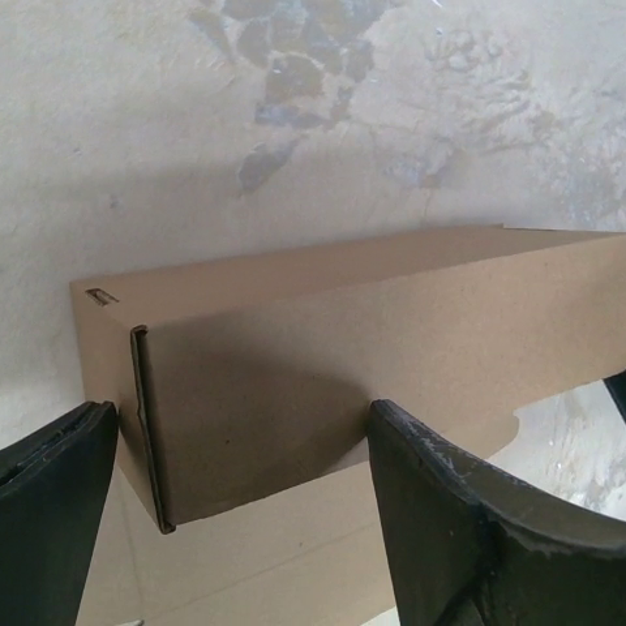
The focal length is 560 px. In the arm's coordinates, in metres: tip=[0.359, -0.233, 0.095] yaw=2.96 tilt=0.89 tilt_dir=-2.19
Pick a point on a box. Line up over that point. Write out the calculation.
Box: at (462, 320)
Going straight down, the gripper lands at: (239, 413)
Offset right in the picture ≈ 0.063 m
Offset up in the picture ≈ 0.025 m
Picture right, in the arm's axes = (cos(yaw), sin(yaw)) = (cos(2.96), sin(2.96)) = (-0.984, 0.181)
Picture up, in the arm's axes = (-sin(yaw), cos(yaw)) = (-0.181, -0.984)
Move = offset right × picture right + offset up × picture up = 0.063 × (-0.984, 0.181) + 0.025 × (-0.181, -0.984) = (-0.067, -0.013) m
Goal = tip + move = (0.359, -0.233) + (-0.067, -0.013) = (0.292, -0.246) m
Length of the move = √((-0.067)² + (-0.013)²) = 0.068 m
Lined up before moving (within 0.02 m)? 0.068 ≥ 0.02, so no
